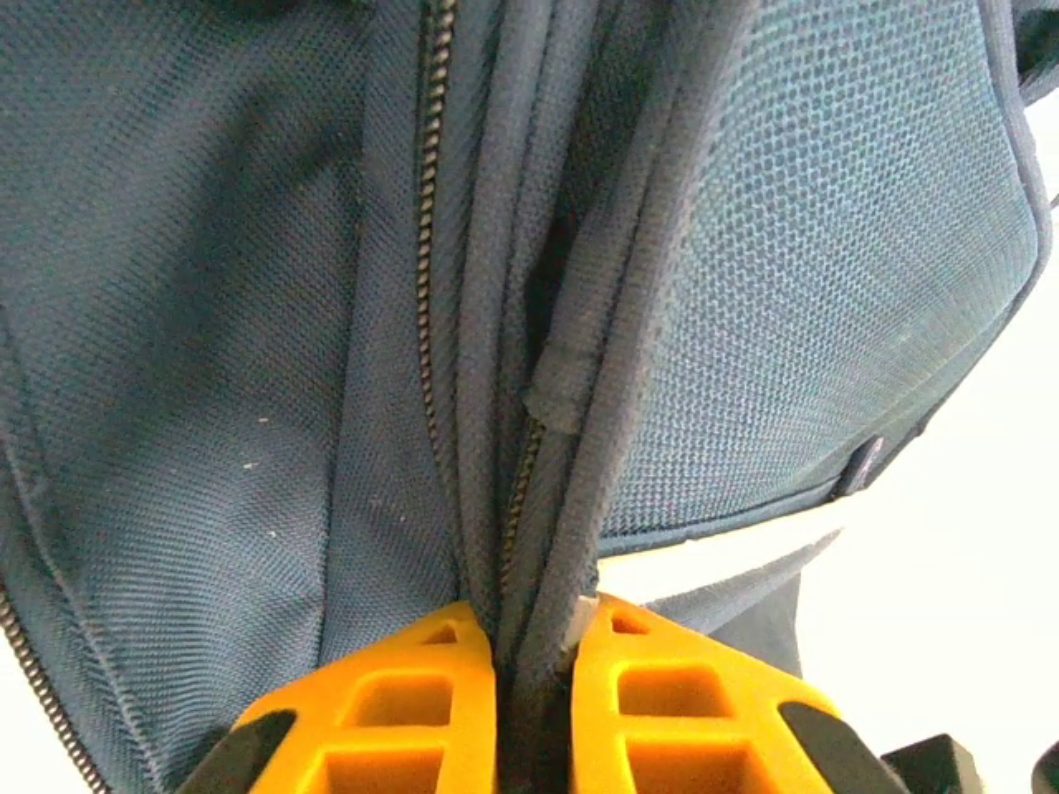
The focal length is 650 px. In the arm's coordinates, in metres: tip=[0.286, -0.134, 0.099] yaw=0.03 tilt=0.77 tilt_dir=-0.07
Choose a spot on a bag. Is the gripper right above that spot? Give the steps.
Bag: at (262, 459)
Spot straight below the gripper: (325, 453)
Error right in the image ≈ -0.011 m
Error up in the image ≈ 0.001 m
Image right, in the arm's axes = (cos(yaw), sin(yaw)) = (cos(0.03), sin(0.03)) = (1.000, 0.030)
Image up, in the arm's axes = (-sin(yaw), cos(yaw)) = (-0.030, 1.000)
Move = error right × image right + error up × image up = -0.011 × (1.000, 0.030) + 0.001 × (-0.030, 1.000) = (-0.011, 0.001) m
New position = tip + move = (0.286, -0.134) + (-0.011, 0.001) = (0.275, -0.133) m
Distance to move = √((-0.011)² + 0.001²) = 0.011 m
Lined up (within 0.02 m)? 0.011 < 0.02, so yes
